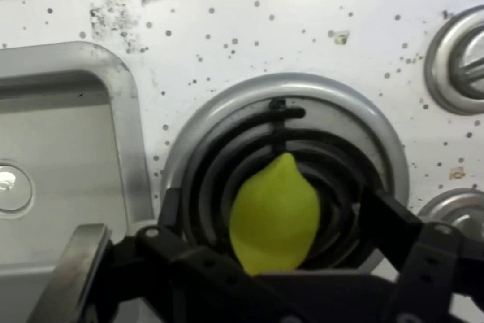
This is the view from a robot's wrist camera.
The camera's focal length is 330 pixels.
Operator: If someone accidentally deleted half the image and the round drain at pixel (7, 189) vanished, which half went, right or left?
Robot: left
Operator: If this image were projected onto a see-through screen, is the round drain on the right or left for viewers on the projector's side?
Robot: left
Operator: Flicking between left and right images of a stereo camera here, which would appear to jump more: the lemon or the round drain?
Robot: the lemon
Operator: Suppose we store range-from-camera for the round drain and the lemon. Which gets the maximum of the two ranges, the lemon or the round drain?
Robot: the round drain
